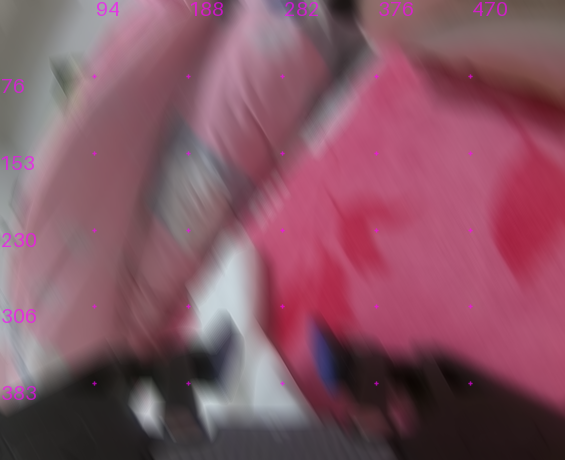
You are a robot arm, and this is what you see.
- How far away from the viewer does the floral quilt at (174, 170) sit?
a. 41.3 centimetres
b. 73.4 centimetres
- a
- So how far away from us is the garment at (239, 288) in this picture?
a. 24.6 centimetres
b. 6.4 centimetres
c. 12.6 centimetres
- a
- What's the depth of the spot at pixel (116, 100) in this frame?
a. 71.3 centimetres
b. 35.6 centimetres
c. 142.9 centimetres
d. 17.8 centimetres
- b
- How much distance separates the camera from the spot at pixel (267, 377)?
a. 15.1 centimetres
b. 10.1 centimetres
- a
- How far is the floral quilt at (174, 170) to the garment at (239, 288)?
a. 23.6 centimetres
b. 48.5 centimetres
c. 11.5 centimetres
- a
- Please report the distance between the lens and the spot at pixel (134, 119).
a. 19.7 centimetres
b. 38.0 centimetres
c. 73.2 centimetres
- b
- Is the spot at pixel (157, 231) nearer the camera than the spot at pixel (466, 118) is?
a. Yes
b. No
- b
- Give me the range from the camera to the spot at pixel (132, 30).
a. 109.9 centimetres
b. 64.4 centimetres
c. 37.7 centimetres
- c
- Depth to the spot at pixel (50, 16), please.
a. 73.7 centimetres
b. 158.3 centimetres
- b
